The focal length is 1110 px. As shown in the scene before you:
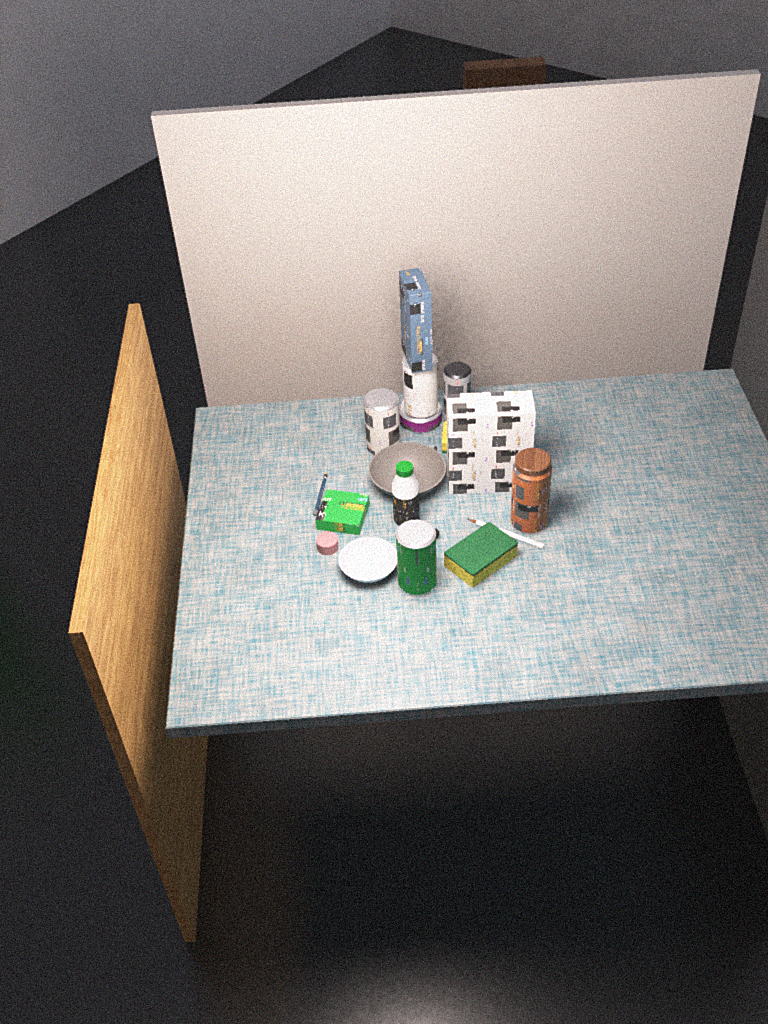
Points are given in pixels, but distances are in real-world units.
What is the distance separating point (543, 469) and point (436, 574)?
252 mm

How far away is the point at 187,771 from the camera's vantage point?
2.24 metres

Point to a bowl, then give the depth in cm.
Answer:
(368, 559), 193.5 cm

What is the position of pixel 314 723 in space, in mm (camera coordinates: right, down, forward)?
(-108, 328, 1720)

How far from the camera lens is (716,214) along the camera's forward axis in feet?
7.43

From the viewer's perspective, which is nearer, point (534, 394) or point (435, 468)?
point (435, 468)

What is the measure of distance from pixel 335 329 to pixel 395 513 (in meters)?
0.61

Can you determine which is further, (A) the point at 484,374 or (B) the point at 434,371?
(A) the point at 484,374

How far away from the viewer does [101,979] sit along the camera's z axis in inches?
84.14

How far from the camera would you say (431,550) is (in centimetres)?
181.1

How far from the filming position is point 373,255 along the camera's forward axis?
2.28 meters

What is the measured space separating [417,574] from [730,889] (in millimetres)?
983

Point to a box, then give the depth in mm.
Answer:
[342, 512], 1990 mm

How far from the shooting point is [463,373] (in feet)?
6.86

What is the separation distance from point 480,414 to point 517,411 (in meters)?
0.06

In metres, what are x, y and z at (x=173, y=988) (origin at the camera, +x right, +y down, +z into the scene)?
(-0.402, 0.909, 2.119)

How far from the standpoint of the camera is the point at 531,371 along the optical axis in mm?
2514

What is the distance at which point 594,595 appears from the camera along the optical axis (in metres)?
1.86

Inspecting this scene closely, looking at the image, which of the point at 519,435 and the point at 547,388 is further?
the point at 547,388
